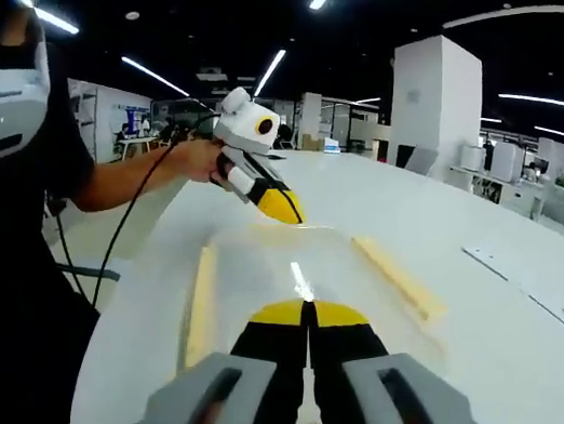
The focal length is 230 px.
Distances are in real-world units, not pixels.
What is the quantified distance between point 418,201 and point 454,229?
22.9 centimetres

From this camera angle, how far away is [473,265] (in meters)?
0.287

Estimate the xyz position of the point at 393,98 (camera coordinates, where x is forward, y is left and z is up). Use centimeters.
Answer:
(308.4, -179.9, 185.8)

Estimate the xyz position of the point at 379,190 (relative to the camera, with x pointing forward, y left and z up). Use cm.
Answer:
(73.8, -33.8, 7.2)

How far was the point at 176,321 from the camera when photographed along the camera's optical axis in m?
0.203

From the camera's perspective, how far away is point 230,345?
0.184 meters

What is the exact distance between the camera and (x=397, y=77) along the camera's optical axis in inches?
114.57

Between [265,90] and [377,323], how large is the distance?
6.351 meters

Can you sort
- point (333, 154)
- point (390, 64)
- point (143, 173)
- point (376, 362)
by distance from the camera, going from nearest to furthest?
point (376, 362), point (143, 173), point (333, 154), point (390, 64)

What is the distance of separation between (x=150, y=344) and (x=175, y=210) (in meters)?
0.371

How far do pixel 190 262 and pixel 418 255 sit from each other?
367 mm

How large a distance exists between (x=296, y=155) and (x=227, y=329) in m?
1.447

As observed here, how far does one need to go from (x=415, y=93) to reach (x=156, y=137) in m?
5.504

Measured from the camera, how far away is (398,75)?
2.875 metres

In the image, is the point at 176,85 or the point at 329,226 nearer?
the point at 329,226

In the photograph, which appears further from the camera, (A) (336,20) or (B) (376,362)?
(A) (336,20)

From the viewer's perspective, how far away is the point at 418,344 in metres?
0.171

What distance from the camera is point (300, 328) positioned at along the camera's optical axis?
0.088 metres

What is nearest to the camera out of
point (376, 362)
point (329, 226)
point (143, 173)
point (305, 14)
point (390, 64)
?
point (376, 362)

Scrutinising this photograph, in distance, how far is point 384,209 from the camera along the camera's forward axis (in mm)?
555

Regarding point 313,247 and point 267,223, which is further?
point 267,223

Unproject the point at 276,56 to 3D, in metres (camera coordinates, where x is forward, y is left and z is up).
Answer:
(4.009, 0.213, 3.249)

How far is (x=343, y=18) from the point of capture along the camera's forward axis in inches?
91.94
